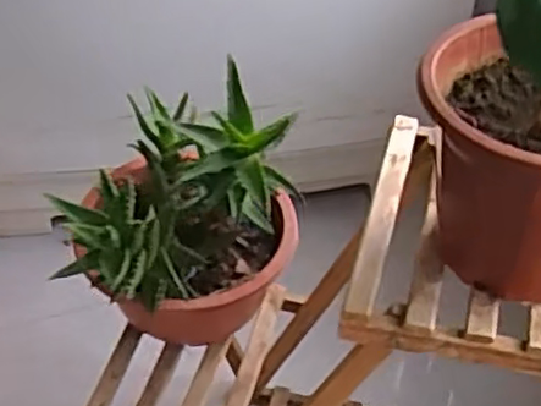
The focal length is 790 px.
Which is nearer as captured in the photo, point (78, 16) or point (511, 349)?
point (511, 349)

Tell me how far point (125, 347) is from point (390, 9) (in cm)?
61.5

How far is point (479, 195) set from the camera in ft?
2.078

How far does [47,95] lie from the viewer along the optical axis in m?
1.199

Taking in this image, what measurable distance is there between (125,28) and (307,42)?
0.857 ft

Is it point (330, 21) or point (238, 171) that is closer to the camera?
point (238, 171)

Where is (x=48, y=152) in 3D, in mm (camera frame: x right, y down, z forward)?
(-331, -73, 1224)

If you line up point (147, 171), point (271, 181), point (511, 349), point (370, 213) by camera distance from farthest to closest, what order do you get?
point (147, 171) → point (271, 181) → point (370, 213) → point (511, 349)

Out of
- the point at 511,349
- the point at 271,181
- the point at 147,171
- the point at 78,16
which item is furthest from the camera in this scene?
the point at 78,16

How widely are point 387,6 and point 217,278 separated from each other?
526 mm

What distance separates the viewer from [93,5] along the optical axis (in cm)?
115.7

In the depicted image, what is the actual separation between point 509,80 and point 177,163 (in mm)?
375

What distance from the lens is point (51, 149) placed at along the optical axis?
1223 mm

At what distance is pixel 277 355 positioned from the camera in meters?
1.004

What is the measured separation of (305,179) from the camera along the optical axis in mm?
1402

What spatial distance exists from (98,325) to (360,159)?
515mm

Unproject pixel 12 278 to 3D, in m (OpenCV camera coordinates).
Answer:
(-0.422, 0.126, 1.326)

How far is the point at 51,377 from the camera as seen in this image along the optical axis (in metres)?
1.190

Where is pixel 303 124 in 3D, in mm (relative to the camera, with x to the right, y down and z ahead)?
(53, -121, 1258)

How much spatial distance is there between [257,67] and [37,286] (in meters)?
0.499

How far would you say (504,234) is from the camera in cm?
62.0

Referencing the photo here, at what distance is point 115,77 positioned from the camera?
120.2 centimetres

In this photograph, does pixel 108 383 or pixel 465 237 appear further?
pixel 108 383
